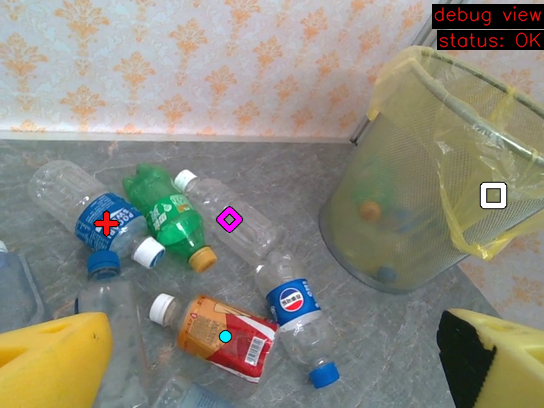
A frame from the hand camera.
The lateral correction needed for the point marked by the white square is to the right.
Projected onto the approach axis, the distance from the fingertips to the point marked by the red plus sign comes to 9in.
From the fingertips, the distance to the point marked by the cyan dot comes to 10in.
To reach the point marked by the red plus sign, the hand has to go left.
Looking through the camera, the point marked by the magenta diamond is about 17in away.
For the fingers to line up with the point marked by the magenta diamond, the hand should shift 2in left.
